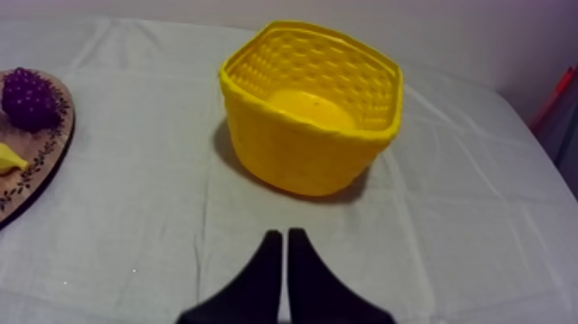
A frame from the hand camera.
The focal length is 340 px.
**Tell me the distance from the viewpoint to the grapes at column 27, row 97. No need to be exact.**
It's about 29 cm away.

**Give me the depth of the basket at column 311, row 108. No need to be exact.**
I'd say 46 cm.

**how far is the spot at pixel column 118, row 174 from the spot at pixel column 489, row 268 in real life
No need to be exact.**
It's about 44 cm.

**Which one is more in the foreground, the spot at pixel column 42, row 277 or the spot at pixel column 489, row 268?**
the spot at pixel column 42, row 277

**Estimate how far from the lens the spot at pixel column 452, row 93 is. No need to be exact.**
Looks like 65 cm.

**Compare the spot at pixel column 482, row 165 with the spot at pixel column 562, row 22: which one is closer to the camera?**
The nearer one is the spot at pixel column 482, row 165.

